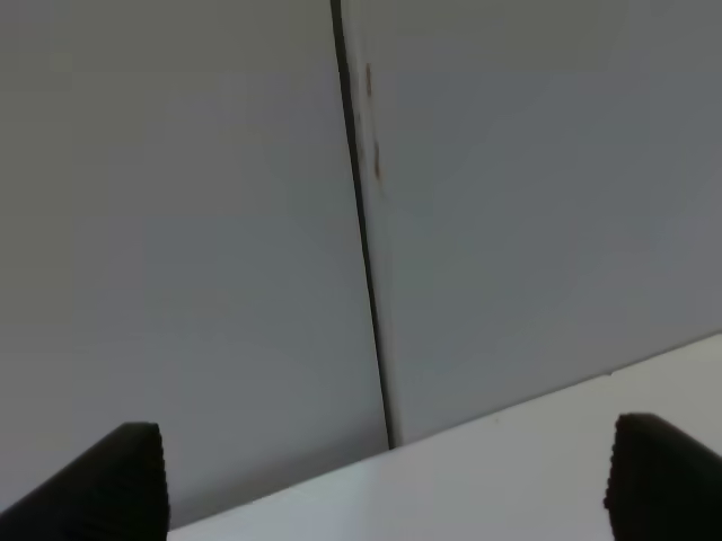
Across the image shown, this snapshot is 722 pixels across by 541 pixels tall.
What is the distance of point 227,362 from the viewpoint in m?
0.366

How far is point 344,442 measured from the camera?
42.8cm

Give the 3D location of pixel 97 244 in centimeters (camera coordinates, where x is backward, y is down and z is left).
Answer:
(-30.5, -1.4, 11.9)

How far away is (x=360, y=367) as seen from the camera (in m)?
0.406

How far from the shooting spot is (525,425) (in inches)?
16.31

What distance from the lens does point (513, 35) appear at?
0.322 m

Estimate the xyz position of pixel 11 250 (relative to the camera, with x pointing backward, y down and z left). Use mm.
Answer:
(-293, -10, 151)

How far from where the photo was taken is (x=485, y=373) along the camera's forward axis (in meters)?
0.434

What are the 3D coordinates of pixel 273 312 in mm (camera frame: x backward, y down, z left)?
(-361, 20, 50)

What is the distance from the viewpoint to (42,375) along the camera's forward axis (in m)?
0.331

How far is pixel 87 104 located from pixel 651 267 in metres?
0.349

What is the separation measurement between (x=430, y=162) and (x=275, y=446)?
0.624 feet

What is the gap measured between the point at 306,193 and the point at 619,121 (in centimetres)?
17.9

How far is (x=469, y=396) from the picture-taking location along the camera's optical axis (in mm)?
439

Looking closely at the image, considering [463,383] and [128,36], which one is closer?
[128,36]

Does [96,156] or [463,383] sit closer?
[96,156]

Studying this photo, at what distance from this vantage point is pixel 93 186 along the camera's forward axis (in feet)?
0.955

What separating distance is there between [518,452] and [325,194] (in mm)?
187

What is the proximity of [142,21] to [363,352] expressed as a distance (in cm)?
21.4

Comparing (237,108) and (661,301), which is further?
(661,301)

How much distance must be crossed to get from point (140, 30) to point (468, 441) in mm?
284
